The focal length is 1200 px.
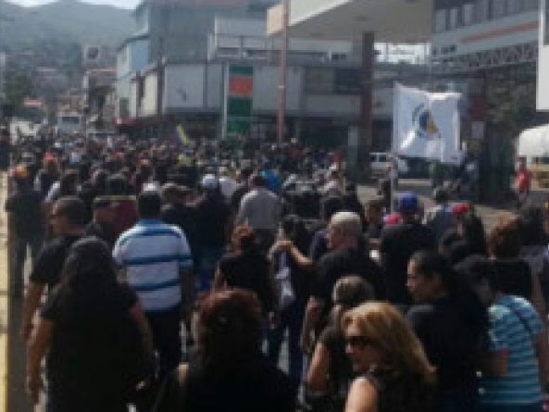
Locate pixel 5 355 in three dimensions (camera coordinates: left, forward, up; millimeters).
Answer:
(2091, 9343, -1158)

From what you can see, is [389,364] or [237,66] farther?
[237,66]

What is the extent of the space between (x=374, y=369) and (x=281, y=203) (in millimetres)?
11981

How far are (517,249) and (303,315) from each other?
2.58 meters

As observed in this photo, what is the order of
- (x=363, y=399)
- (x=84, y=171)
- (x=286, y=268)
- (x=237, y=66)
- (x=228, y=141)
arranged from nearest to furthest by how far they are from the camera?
(x=363, y=399), (x=286, y=268), (x=84, y=171), (x=237, y=66), (x=228, y=141)

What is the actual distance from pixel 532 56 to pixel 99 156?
1467cm

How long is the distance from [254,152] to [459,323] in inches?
1147

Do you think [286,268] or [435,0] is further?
[435,0]

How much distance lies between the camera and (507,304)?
610cm

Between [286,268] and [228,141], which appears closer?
[286,268]

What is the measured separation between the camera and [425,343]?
5.40 metres

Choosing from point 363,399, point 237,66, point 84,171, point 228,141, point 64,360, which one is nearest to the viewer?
point 363,399

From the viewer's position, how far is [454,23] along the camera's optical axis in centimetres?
3991

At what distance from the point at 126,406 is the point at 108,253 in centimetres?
80

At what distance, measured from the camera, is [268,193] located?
527 inches

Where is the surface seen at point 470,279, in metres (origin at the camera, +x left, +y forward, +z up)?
(-0.99, 6.03, -0.37)

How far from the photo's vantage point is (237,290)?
4482mm

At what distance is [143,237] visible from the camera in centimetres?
820

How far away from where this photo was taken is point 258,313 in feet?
14.5

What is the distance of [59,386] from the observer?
6.09 m

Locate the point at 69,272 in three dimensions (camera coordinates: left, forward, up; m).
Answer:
(1.04, 6.11, -0.34)

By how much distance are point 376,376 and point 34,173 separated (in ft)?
45.3

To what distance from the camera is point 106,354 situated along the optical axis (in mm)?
6040
